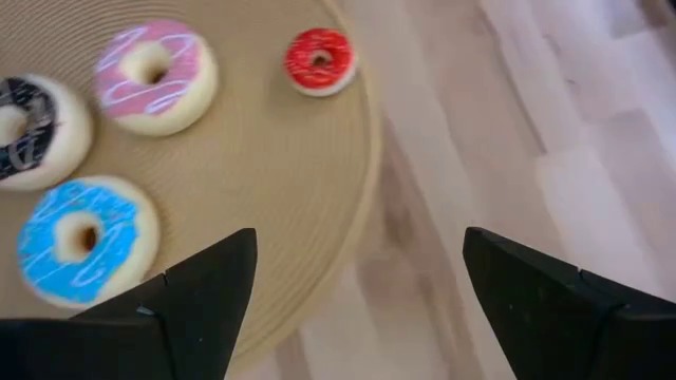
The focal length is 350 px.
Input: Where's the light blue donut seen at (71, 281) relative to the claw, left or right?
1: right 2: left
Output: 2
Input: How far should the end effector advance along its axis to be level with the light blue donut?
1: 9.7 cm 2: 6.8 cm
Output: 2
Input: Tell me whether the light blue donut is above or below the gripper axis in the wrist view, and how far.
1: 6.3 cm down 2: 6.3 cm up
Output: 1
